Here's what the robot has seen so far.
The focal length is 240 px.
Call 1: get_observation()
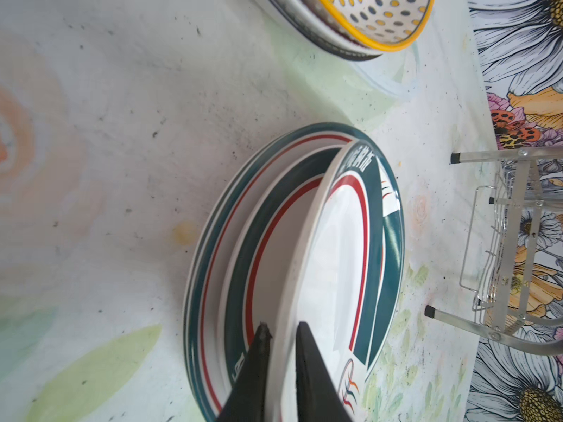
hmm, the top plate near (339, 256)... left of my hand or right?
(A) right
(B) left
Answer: A
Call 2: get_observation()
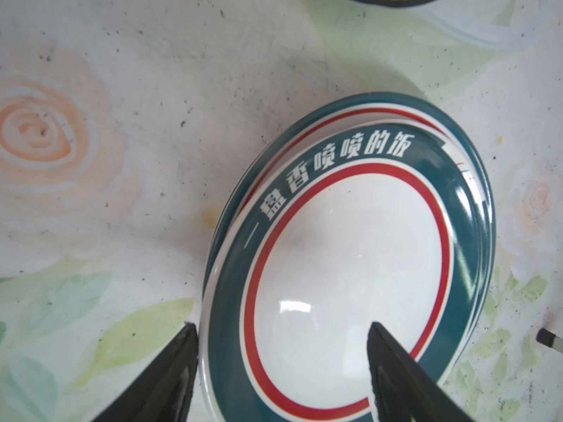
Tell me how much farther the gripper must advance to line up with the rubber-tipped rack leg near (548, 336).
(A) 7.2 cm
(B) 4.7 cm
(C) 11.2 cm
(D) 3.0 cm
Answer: C
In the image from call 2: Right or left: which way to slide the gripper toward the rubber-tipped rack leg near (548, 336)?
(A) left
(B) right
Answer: B
